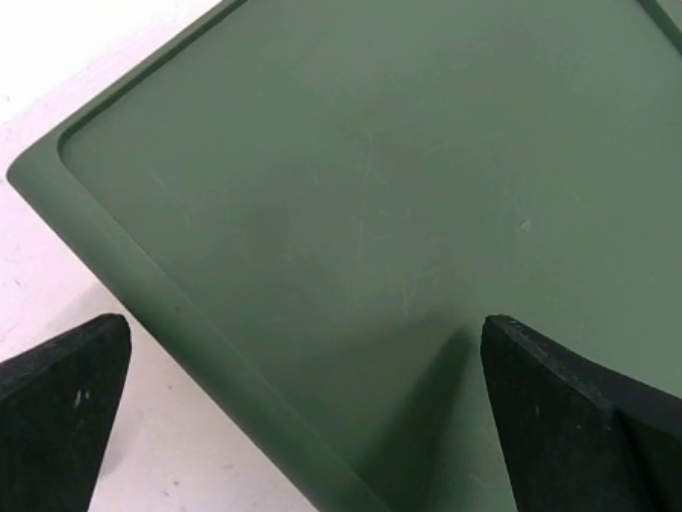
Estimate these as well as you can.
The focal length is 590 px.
What is the distance between the camera and point (553, 312)? Report lengths in centimeters. A rough figure will do.
Answer: From the lens, point (553, 312) is about 16 cm away.
Of point (519, 73) and point (317, 341), which one is farther from the camera?
Answer: From the camera's viewpoint, the farther of point (317, 341) and point (519, 73) is point (519, 73).
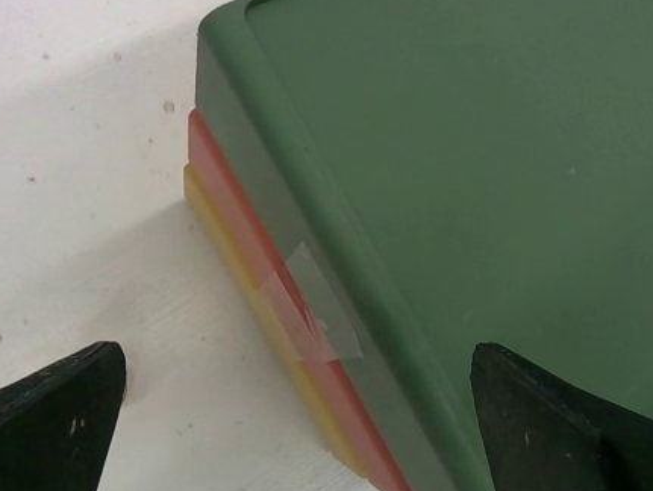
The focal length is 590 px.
What is the distance between the camera and point (512, 156)? Report lengths in centimeters. A rough figure will do.
Answer: From the lens, point (512, 156) is about 20 cm away.
Of point (562, 109) and point (573, 490), which one is farther from the camera?
Answer: From the camera's viewpoint, the farther of point (573, 490) and point (562, 109) is point (562, 109).
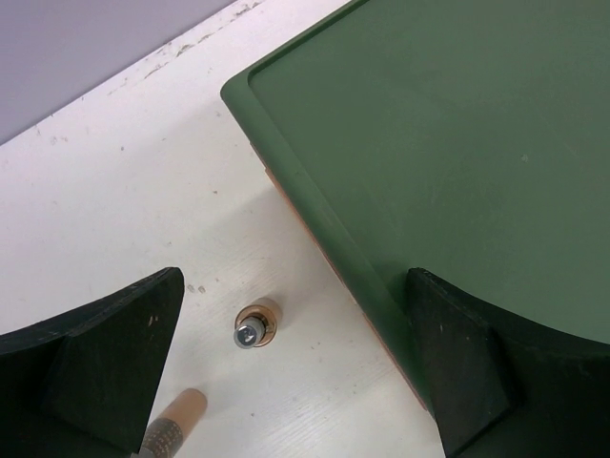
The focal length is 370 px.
What is the distance between the camera and point (15, 290)? Report lengths in centimeters. A rough figure will do.
Answer: From the lens, point (15, 290) is about 37 cm away.
Of point (245, 142) and point (15, 374), which one is farther from the camera?
Answer: From the camera's viewpoint, the farther of point (15, 374) and point (245, 142) is point (245, 142).
